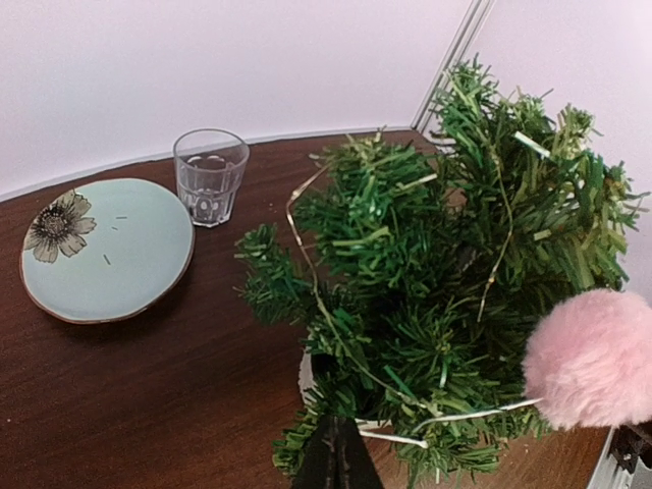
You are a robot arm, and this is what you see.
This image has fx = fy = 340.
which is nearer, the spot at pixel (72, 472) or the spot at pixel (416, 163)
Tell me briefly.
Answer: The spot at pixel (416, 163), I think.
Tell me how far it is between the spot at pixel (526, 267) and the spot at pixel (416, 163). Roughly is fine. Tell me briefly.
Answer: approx 6 centimetres
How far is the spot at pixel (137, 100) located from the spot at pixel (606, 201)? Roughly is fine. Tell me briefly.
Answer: Roughly 50 centimetres in a straight line.
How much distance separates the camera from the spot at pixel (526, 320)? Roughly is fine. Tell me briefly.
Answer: 12 centimetres.
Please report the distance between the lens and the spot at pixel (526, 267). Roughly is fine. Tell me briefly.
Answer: Roughly 12 centimetres from the viewpoint.
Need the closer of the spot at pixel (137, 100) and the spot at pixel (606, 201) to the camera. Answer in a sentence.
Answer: The spot at pixel (606, 201) is nearer the lens.
